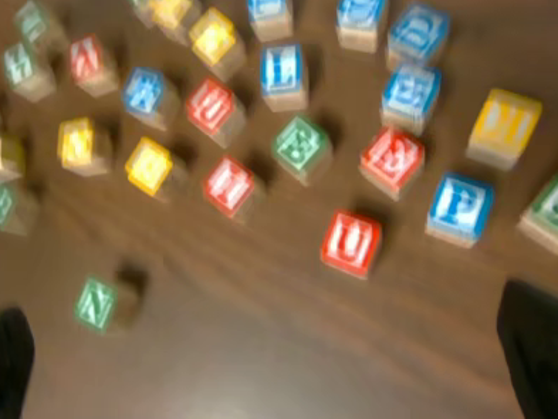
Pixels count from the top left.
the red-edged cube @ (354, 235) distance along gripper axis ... 17.6cm
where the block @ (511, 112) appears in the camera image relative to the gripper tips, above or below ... above
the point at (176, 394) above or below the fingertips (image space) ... below
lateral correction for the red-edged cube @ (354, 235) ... right
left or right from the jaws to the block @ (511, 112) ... right
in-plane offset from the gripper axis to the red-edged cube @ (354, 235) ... right by 6.6cm, down by 9.4cm
